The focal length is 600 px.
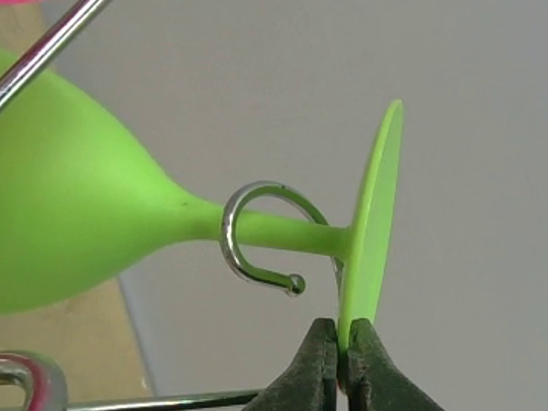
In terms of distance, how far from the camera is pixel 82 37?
521 millimetres

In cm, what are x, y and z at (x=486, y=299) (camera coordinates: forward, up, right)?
(39.8, -6.5, 14.8)

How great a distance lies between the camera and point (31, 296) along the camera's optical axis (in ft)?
0.536

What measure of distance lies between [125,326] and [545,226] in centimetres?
36.5

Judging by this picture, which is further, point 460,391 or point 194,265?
point 194,265

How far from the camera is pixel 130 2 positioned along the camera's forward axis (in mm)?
492

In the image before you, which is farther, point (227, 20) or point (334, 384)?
point (227, 20)

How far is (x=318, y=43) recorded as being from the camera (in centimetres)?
42.3

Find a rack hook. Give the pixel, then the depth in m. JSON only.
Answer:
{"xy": [230, 229], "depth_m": 0.151}

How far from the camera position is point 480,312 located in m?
0.403

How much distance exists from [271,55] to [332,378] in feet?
1.206

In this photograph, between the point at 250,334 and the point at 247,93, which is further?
the point at 250,334

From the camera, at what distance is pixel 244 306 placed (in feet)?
1.652

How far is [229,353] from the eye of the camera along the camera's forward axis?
0.523 metres

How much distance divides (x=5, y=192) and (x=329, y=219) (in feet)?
1.032

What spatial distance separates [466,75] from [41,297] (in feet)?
0.988

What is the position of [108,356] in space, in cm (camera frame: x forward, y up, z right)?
(52.0, -13.0, -14.1)

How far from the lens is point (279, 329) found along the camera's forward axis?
49.1cm

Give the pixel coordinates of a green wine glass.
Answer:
(14,218)
